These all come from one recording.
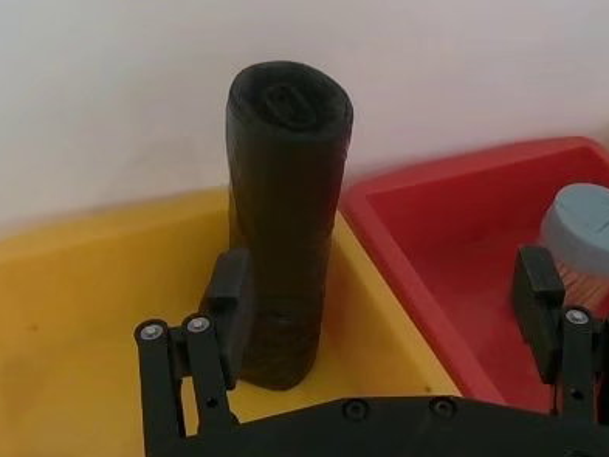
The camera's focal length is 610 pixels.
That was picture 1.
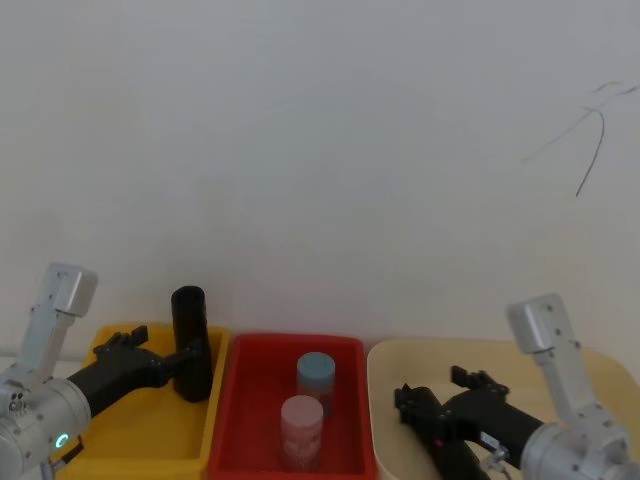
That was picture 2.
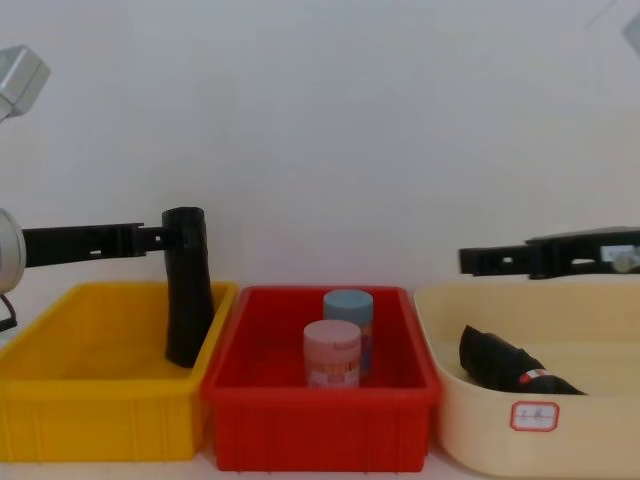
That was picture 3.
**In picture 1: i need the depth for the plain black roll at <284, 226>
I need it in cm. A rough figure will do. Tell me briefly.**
Looking through the camera, the plain black roll at <284, 226> is about 23 cm away.

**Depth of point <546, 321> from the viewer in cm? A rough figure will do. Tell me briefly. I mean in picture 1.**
Point <546, 321> sits 15 cm from the camera.

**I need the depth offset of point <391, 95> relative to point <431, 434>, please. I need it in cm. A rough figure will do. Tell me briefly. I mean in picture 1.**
The additional distance from the camera to point <391, 95>, beyond point <431, 434>, is 20 cm.

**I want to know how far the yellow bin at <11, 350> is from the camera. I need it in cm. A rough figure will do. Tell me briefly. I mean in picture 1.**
The yellow bin at <11, 350> sits 31 cm from the camera.

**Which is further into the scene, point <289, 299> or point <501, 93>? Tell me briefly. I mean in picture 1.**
Between point <289, 299> and point <501, 93>, the more distant from the lens is point <501, 93>.

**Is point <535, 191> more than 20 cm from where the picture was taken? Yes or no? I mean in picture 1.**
Yes

